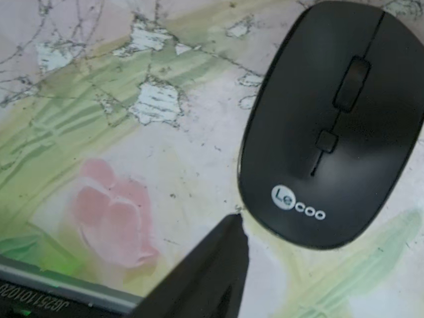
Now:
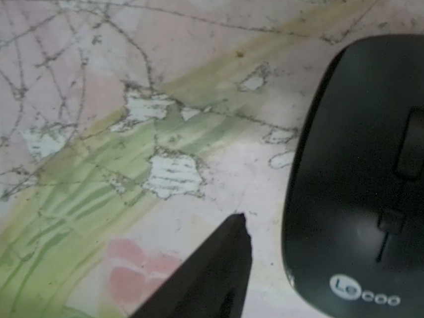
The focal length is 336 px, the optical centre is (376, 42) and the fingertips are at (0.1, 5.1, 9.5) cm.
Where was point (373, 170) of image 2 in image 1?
[318, 101]
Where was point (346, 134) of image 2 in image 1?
[302, 71]
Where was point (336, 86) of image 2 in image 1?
[299, 36]
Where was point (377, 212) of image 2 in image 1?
[316, 135]
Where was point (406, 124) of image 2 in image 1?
[347, 69]
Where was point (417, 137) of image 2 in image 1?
[353, 79]
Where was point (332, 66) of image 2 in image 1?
[298, 21]
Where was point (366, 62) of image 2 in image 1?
[324, 19]
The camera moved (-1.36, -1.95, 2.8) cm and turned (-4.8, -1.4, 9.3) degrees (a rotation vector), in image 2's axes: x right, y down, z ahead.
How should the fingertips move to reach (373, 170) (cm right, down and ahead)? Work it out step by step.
Match in image 1: (318, 101)
Lens distortion: small
Corrected for the turn = (318, 101) rotated by (4.8, 1.4, -9.3) degrees = (335, 80)
Disparity in y = 80 - 170 = -90 px
Pixels from centre = 80 - 42 = 38 px
Depth = (focal length * move down - pixels from centre * move ahead) / disparity = (336 * (-1.95) - 38 * 2.8) / (-90) = (-655.2 - 106.4) / (-90) = -761.6 / (-90) = 8.5 cm
Right of the camera ~ -0.1 cm
Down from the camera ~ 3.0 cm
From the fingertips = (right, down, depth) - fingertips = (-0.1, 3.0, 8.5) - (0.1, 5.1, 9.5) = (-0.2, -2.1, -1.0) cm
Would closing now pinch that exact spot? no
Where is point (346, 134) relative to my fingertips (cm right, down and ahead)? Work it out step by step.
Match in image 1: (302, 71)
Lens distortion: small
Corrected for the turn = (302, 71) rotated by (4.8, 1.4, -9.3) degrees = (314, 54)
Disparity in y = 54 - 134 = -80 px
Pixels from centre = 54 - 42 = 12 px
Depth = (focal length * move down - pixels from centre * move ahead) / disparity = (336 * (-1.95) - 12 * 2.8) / (-80) = (-655.2 - 33.6) / (-80) = -688.8 / (-80) = 8.6 cm
Right of the camera ~ -0.8 cm
Down from the camera ~ 2.2 cm
From the fingertips = (right, down, depth) - fingertips = (-0.8, 2.2, 8.6) - (0.1, 5.1, 9.5) = (-0.9, -2.9, -0.9) cm
Would closing now pinch that exact spot? no
